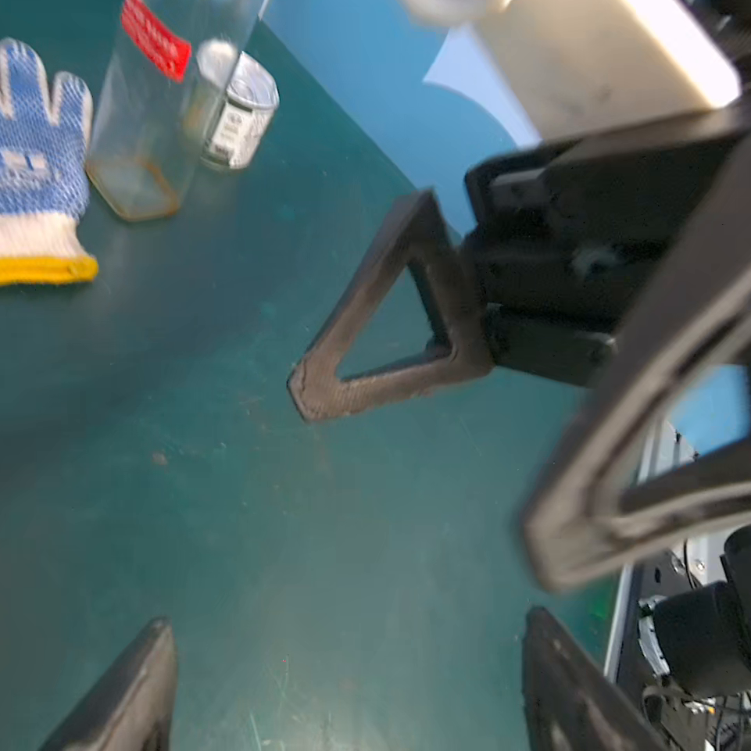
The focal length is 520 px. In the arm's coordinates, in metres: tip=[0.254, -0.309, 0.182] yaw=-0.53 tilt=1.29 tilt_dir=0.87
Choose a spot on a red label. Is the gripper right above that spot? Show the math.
Red label: at (155, 37)
Going straight down, the gripper lands: below the image
Gap right in the image ~ -0.090 m
Gap up in the image ~ 0.262 m
Image right, in the arm's axes = (cos(yaw), sin(yaw)) = (cos(-0.53), sin(-0.53)) = (0.863, -0.506)
Image up, in the arm's axes = (-sin(yaw), cos(yaw)) = (0.506, 0.863)
Move = gap right * image right + gap up * image up = -0.090 * (0.863, -0.506) + 0.262 * (0.506, 0.863) = (0.055, 0.272) m
Goal = tip + move = (0.254, -0.309) + (0.055, 0.272) = (0.309, -0.037) m
Length of the move = sqrt(0.055**2 + 0.272**2) = 0.278 m
Lined up (within 0.02 m)? 0.278 >= 0.02, so no
